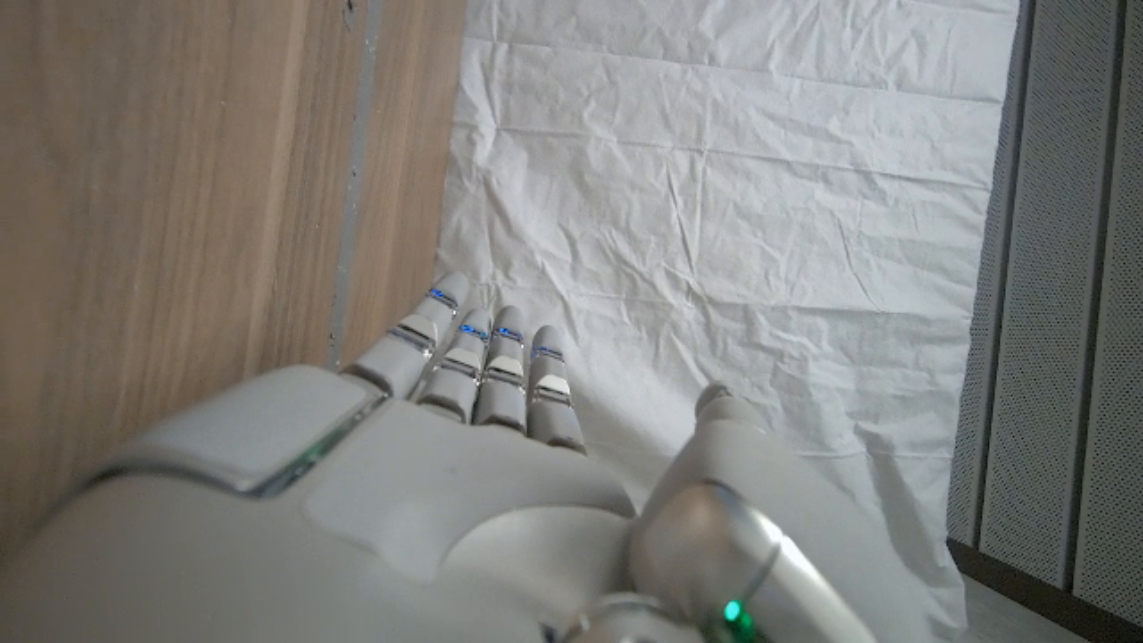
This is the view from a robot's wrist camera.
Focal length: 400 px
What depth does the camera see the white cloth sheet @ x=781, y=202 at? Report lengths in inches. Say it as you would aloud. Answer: twenty-three inches
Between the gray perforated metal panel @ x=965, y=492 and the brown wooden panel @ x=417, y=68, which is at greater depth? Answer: the gray perforated metal panel
